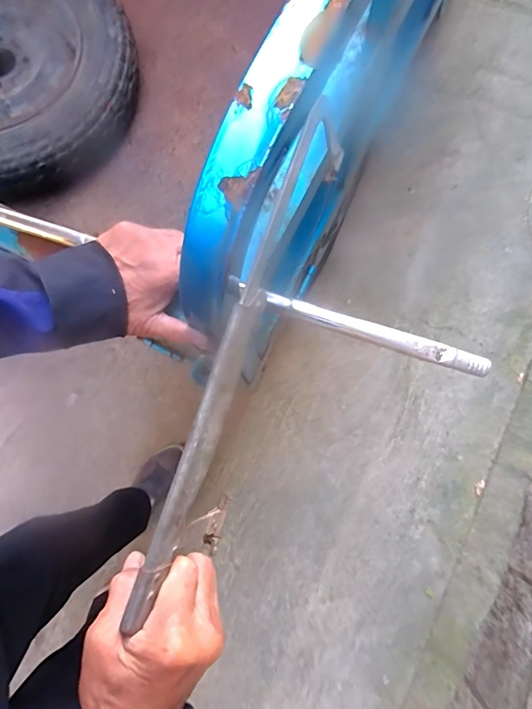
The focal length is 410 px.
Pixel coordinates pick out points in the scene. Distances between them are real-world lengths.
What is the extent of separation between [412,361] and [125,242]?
1.07 m

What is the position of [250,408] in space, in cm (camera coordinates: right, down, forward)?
(-4.6, 16.2, 122.1)

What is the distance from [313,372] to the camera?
4.070ft

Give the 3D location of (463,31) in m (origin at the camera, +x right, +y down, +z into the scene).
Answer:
(0.726, -1.188, 1.498)

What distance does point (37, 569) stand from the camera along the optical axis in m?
0.65

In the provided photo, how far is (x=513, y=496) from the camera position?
1.14 meters

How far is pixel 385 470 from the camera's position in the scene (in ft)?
3.89

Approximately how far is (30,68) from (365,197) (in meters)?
0.95

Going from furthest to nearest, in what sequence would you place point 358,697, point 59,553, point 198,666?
point 358,697 → point 59,553 → point 198,666

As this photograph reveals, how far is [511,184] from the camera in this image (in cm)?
137.9

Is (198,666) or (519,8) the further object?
(519,8)

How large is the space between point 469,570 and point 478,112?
1476 mm

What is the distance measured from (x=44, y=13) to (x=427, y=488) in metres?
1.39

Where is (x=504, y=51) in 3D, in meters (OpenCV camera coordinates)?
(0.872, -1.108, 1.487)

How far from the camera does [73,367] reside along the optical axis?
1.26m

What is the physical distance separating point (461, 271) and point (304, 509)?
2.915 ft

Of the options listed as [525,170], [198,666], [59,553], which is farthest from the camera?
[525,170]

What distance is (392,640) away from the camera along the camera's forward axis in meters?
1.10

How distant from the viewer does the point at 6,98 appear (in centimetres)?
71.8

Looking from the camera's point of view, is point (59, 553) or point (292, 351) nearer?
point (59, 553)

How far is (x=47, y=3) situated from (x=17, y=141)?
0.28 meters

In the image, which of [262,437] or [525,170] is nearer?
[262,437]

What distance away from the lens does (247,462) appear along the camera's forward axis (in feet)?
3.94
